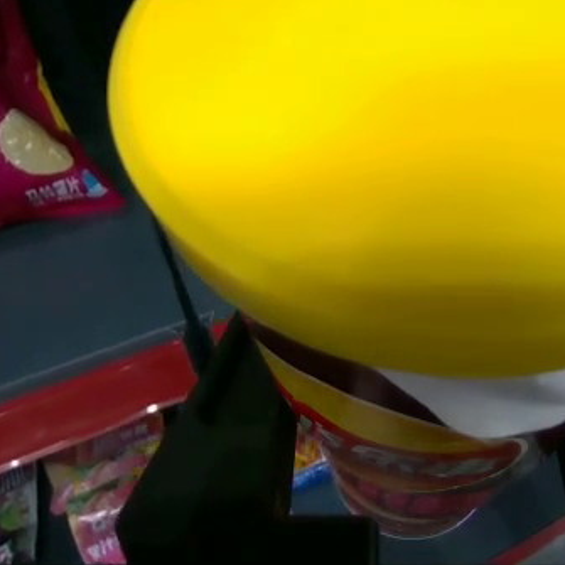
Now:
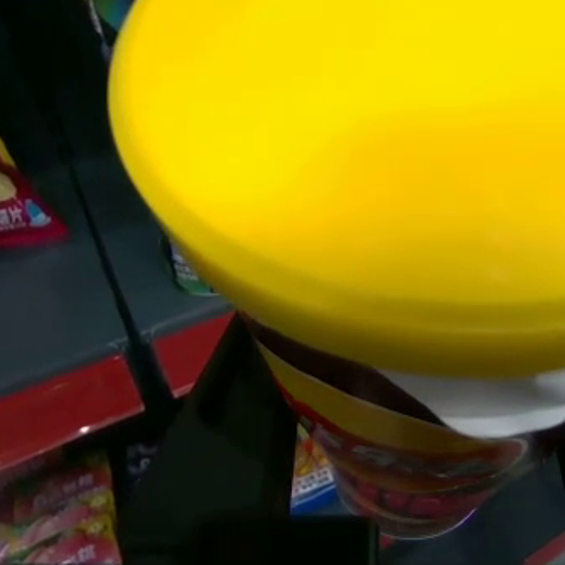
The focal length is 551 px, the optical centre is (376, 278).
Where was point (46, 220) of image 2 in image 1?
[102, 190]
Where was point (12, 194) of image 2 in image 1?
[70, 165]
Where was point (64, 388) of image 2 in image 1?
[128, 371]
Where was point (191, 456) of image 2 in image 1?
on the gripper
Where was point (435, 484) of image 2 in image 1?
on the gripper
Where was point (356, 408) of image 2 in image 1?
on the gripper
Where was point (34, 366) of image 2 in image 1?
[99, 349]
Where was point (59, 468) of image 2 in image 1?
hidden
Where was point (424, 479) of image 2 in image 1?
on the gripper
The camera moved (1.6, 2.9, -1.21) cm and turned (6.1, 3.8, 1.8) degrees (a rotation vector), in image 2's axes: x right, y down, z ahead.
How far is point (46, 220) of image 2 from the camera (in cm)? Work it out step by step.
In image 1: (102, 190)
Lens distortion: small
With the camera's turn undone = (102, 190) rotated by (-6.1, -3.8, -1.8) degrees = (56, 257)
Parallax in y = 257 − 220 = 37 px
Pixels from centre = 257 − 278 = -21 px
Depth = (focal length × move down − pixels from centre × move ahead) ÷ parallax = (551 × 2.9 − (-21) × (-1.21)) ÷ 37 = (1597.9 − 25.41) ÷ 37 = 1572.49 ÷ 37 = 42.5 cm
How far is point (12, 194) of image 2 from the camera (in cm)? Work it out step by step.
In image 1: (70, 165)
Lens distortion: small
With the camera's turn undone = (70, 165) rotated by (-6.1, -3.8, -1.8) degrees = (23, 232)
Parallax in y = 232 − 194 = 38 px
Pixels from centre = 232 − 278 = -46 px
Depth = (focal length × move down − pixels from centre × move ahead) ÷ parallax = (551 × 2.9 − (-46) × (-1.21)) ÷ 38 = (1597.9 − 55.66) ÷ 38 = 1542.24 ÷ 38 = 40.6 cm
